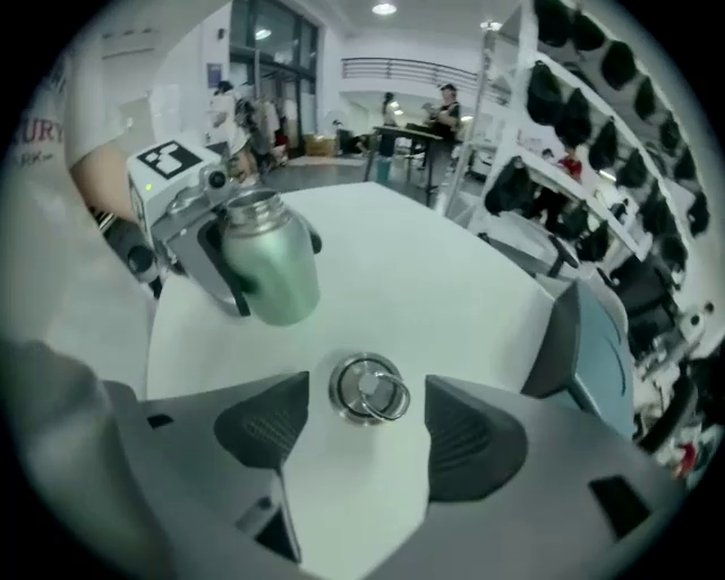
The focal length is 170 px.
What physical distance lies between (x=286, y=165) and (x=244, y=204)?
3.885 metres

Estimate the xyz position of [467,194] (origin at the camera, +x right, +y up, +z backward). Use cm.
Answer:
(71.7, 66.9, -99.9)

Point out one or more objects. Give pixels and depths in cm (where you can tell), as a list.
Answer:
- cup (269,269): 10.4 cm
- round metal lid (368,390)

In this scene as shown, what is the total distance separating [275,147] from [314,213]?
3.558 m

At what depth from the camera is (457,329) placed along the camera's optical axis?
0.183m

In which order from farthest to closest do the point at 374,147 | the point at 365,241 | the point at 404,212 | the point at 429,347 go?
the point at 374,147 → the point at 404,212 → the point at 365,241 → the point at 429,347

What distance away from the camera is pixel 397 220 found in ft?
1.153

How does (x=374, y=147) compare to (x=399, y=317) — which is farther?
(x=374, y=147)

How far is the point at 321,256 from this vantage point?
0.247 meters

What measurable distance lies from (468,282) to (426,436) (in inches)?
8.48

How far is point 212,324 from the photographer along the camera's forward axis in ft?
0.507

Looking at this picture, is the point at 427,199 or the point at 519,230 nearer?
the point at 519,230

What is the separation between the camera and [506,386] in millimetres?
137

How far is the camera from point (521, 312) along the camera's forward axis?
20.9 cm

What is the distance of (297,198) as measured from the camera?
400mm

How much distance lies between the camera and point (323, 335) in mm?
165

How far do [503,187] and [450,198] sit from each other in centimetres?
68.3

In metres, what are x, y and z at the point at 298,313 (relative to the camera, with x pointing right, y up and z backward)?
(-0.060, -0.022, -0.147)
